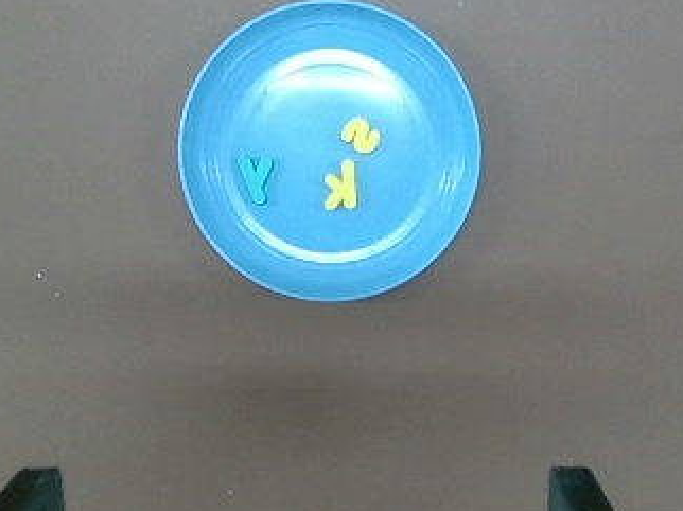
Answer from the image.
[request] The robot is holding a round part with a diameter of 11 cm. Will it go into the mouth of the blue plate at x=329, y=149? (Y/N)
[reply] Y.
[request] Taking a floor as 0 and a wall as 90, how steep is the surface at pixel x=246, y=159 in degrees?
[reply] 6
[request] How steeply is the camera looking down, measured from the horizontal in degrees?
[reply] 80
